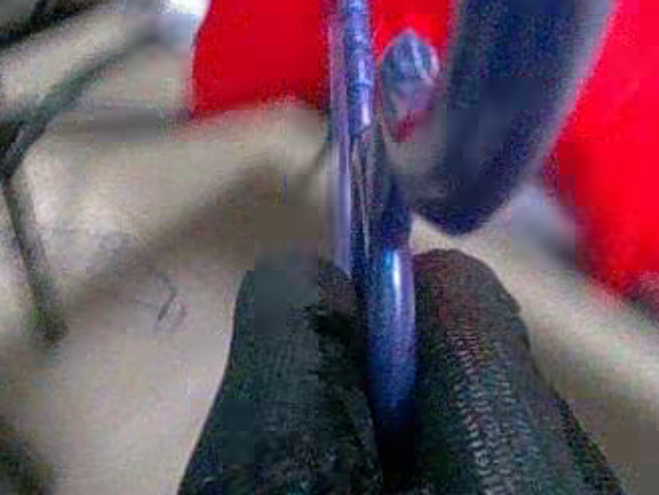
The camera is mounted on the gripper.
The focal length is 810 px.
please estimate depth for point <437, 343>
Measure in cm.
7.2 centimetres
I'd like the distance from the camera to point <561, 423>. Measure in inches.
2.6 inches
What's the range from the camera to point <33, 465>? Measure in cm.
93.3 centimetres
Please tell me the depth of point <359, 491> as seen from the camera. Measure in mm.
61 millimetres
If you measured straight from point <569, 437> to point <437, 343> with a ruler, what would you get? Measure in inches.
0.5 inches
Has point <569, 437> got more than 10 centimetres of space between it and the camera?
no
